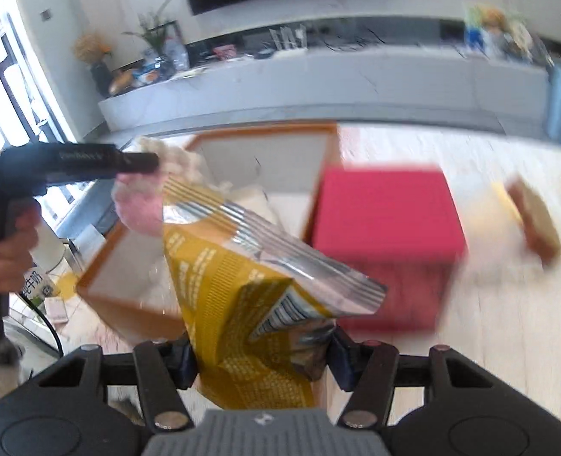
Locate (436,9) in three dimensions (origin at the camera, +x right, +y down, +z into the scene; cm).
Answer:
(87.2, -122.4, 131.8)

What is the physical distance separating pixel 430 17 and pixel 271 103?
1103 mm

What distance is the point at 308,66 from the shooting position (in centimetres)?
160.7

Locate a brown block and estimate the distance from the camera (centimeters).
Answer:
(537,228), 27.9 centimeters

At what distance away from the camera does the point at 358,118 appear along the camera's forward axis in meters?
1.560

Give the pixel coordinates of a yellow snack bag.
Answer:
(237, 288)

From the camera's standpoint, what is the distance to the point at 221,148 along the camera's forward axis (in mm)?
465

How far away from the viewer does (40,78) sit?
178.1 cm

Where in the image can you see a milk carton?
[38,284]

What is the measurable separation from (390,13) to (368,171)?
5.598 feet

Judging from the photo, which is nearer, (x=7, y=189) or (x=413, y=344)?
(x=7, y=189)

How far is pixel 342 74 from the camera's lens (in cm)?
158.2

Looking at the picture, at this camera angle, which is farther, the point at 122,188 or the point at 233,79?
the point at 233,79

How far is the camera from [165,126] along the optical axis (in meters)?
2.062

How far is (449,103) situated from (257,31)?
121.6 cm

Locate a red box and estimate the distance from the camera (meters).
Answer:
(387, 228), 0.246 meters

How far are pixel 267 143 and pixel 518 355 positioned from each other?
409 mm

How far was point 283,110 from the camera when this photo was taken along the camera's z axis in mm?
1796

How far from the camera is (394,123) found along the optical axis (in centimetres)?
145.7

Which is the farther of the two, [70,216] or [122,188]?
[70,216]

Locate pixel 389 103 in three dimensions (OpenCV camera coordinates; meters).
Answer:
(0.600, -0.689, 1.613)
